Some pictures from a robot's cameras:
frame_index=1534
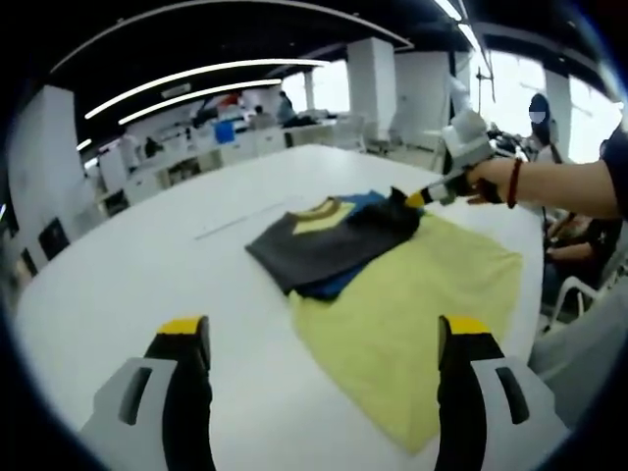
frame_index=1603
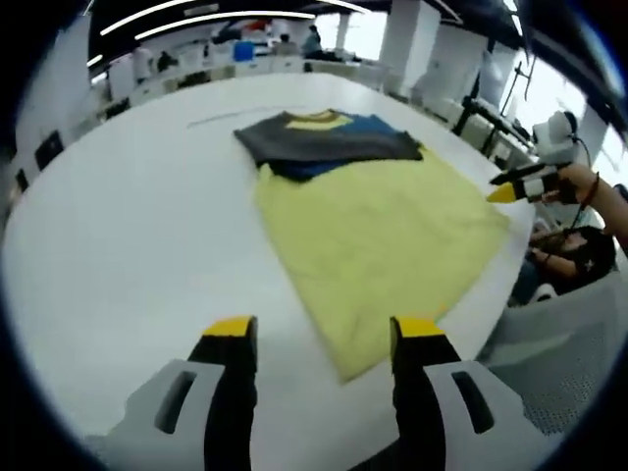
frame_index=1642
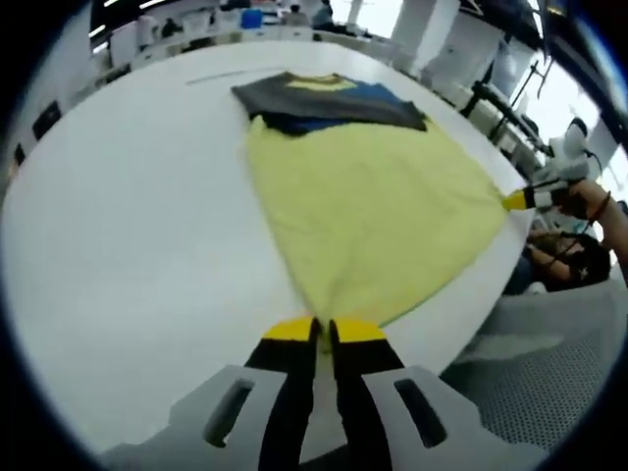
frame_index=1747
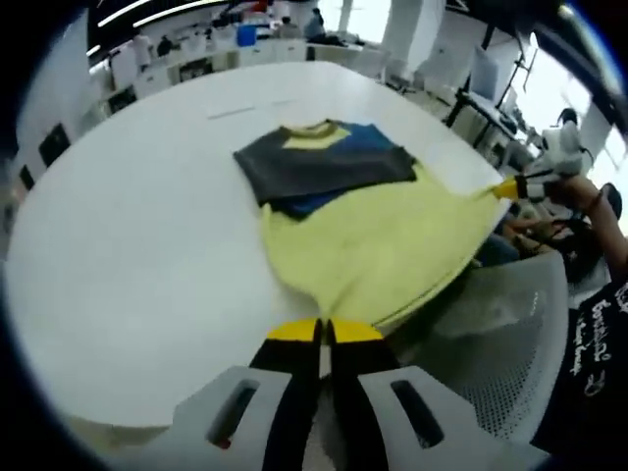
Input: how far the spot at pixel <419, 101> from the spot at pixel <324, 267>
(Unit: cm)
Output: 406.6
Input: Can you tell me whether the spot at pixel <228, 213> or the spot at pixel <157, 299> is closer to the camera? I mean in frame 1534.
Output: spot at pixel <157, 299>
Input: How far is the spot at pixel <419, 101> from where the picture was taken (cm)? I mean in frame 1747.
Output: 297.4
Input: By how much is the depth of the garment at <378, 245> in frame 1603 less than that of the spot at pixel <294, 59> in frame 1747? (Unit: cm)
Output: 161.7
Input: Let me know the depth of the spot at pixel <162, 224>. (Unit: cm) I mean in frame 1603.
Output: 17.8
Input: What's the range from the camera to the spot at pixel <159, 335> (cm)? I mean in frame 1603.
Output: 11.2
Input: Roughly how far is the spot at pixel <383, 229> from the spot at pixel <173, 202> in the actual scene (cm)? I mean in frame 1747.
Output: 31.6
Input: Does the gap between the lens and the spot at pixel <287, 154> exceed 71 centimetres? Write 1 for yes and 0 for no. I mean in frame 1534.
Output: 1
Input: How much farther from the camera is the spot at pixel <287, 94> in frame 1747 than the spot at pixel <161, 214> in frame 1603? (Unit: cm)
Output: 35.1
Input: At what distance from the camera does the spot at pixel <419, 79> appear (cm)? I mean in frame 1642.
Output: 247.2
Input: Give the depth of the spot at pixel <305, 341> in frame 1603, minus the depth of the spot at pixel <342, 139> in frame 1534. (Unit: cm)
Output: -232.7
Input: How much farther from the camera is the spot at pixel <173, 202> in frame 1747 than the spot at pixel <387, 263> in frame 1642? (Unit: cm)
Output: 11.6
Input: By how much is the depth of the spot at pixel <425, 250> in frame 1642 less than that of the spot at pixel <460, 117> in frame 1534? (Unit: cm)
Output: 4.6
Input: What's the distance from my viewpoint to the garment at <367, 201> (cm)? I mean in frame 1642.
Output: 18.1
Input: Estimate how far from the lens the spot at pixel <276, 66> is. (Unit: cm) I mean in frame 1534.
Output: 453.1
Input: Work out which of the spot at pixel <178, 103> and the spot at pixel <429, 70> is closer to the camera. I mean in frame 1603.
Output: spot at pixel <178, 103>
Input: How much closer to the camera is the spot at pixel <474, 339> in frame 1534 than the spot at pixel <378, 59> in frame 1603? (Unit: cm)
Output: 318.1
